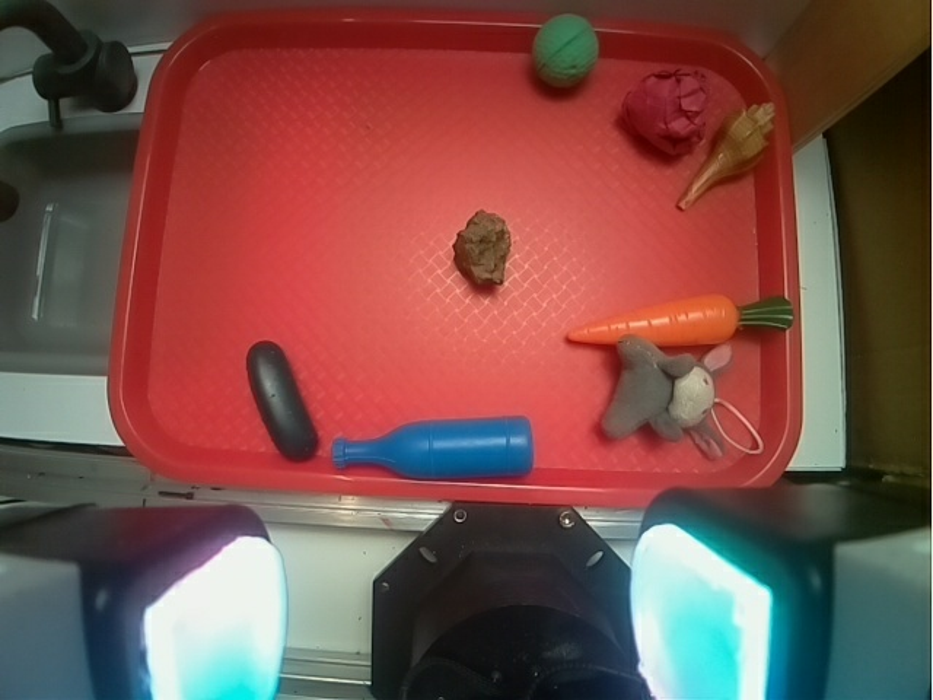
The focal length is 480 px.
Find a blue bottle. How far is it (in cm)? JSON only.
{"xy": [435, 448], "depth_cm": 28.0}
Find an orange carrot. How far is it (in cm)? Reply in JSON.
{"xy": [674, 315], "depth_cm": 29.7}
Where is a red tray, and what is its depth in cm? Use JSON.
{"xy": [162, 219], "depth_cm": 32.6}
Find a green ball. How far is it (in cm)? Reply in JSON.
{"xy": [564, 50], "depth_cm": 30.1}
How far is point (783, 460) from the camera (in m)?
0.287
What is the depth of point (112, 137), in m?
0.341
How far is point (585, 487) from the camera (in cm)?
28.5
